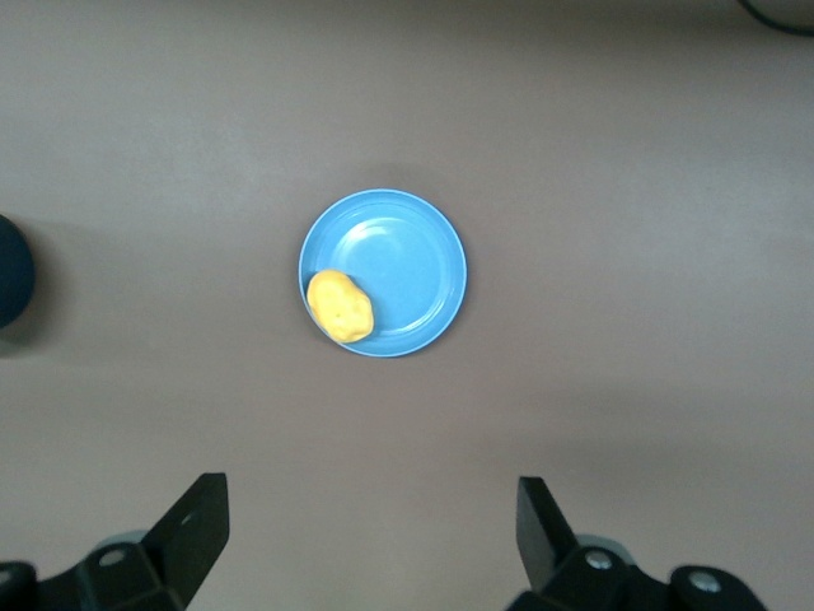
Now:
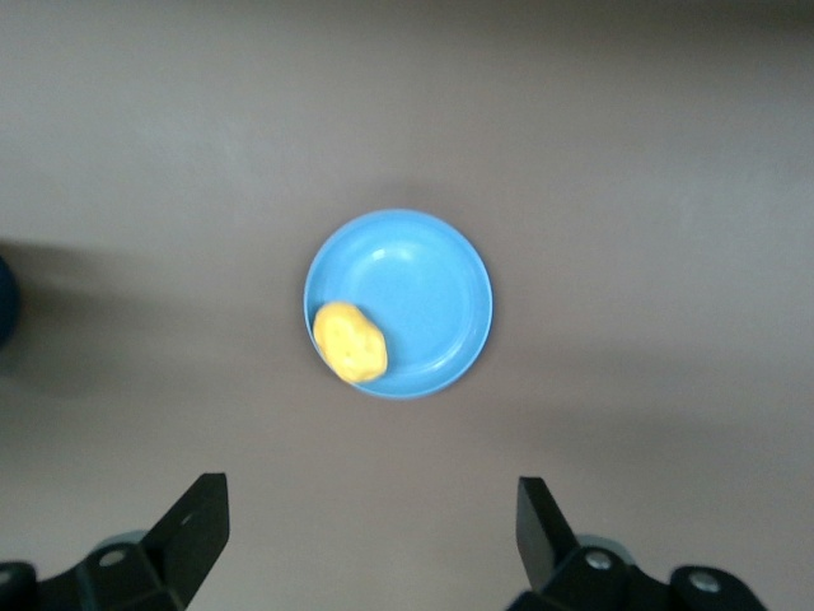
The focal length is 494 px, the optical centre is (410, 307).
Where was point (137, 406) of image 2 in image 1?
[143, 373]
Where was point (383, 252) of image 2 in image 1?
[369, 228]
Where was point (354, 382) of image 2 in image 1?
[343, 342]
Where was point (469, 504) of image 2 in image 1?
[450, 458]
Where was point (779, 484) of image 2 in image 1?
[724, 432]
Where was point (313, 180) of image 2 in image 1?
[306, 163]
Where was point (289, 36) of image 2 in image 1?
[285, 37]
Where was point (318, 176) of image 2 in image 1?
[311, 160]
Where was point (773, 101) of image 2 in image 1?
[703, 94]
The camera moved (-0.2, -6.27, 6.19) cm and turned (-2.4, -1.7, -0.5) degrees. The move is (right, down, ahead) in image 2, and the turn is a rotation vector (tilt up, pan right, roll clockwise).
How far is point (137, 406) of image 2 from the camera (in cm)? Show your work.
Same point in image 1: (143, 373)
Lens distortion: small
Corrected for the turn = (143, 373) rotated by (2.4, 1.7, 0.5) degrees = (162, 349)
Shift in y = 349 - 406 = -57 px
Pixels from centre = 349 - 307 = 42 px
Depth = (focal length * move down - pixels from centre * move ahead) / shift = (494 * (-6.27) - 42 * 6.19) / (-57) = (-3097.38 - 259.98) / (-57) = -3357.36 / (-57) = 58.9 cm
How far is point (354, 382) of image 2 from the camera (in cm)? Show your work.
Same point in image 1: (343, 342)
Lens distortion: small
Corrected for the turn = (343, 342) rotated by (2.4, 1.7, 0.5) degrees = (358, 321)
Shift in y = 321 - 382 = -61 px
Pixels from centre = 321 - 307 = 14 px
Depth = (focal length * move down - pixels from centre * move ahead) / shift = (494 * (-6.27) - 14 * 6.19) / (-61) = (-3097.38 - 86.66) / (-61) = -3184.04 / (-61) = 52.2 cm
